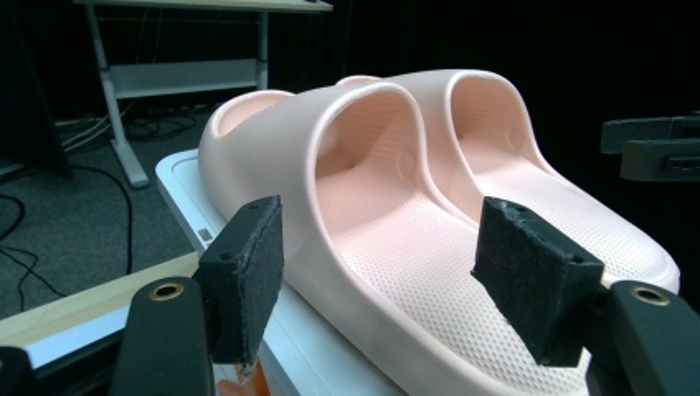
### How far back from the lens is the white shelf near (x=185, y=187)?
21.8 cm

### Tell me the distance between the camera and the spot at pixel (x=297, y=197).
14.8 cm

### Tell me how far into the scene the spot at pixel (x=664, y=281) sits, measured from the camera.
17.0 cm

### Estimate how far the spot at pixel (x=263, y=225) lies from the white shelf near (x=185, y=187) in the physical scene.
15.7 cm

### Measure the spot at pixel (x=233, y=20) to the spot at pixel (x=297, y=197), straight line.
200.4 cm

### How far into the scene is the spot at pixel (x=263, y=225), counting from the camera?
8.3 cm

### In this picture, how far from the camera is the spot at pixel (x=613, y=358)?
6.2 cm

